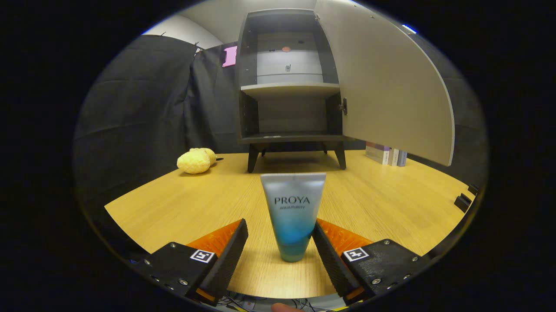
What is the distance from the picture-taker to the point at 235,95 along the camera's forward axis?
1.300 feet

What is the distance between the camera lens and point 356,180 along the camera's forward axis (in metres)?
0.367

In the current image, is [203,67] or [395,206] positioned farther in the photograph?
[203,67]

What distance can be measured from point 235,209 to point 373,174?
1.373ft

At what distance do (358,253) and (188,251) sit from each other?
0.372ft

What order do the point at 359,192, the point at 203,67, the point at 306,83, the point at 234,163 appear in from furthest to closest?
the point at 203,67
the point at 234,163
the point at 306,83
the point at 359,192

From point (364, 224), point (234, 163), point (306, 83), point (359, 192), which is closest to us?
point (364, 224)

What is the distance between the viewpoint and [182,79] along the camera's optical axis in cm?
73.7

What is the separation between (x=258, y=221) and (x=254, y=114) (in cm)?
50.1

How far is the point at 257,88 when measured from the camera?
39.1cm

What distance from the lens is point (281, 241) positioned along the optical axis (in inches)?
4.56

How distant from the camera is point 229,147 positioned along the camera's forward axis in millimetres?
920

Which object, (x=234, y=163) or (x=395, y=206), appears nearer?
(x=395, y=206)

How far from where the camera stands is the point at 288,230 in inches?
4.26

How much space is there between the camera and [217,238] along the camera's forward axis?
9.9 cm

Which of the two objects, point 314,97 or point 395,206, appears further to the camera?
point 314,97

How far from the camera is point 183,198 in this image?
288 mm

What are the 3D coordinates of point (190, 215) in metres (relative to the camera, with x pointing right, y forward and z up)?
(-0.184, 0.224, -0.125)

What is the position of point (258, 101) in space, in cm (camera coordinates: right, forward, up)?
(-10.9, 61.3, 32.9)

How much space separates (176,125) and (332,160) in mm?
1030

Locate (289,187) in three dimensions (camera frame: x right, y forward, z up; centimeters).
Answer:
(0.6, 9.7, -2.1)

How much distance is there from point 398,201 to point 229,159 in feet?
2.376

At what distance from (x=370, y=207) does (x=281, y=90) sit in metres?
0.475
